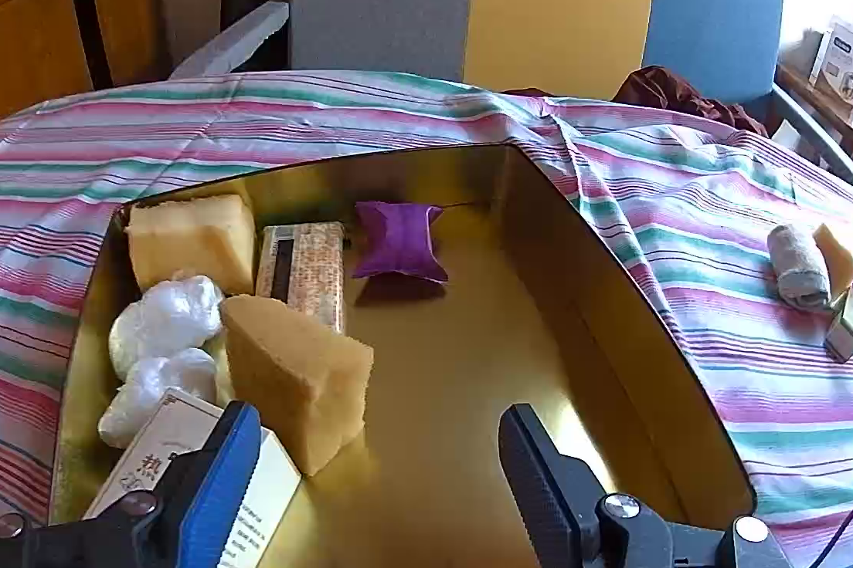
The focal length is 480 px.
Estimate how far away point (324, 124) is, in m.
0.434
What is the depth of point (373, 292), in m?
0.288
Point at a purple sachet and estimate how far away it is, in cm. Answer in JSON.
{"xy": [399, 248], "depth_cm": 27.9}
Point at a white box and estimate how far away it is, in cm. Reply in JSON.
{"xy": [257, 523], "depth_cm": 16.9}
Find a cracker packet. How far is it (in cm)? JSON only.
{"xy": [304, 268], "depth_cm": 27.4}
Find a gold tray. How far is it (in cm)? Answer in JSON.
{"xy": [612, 345], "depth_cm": 24.0}
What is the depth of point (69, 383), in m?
0.179
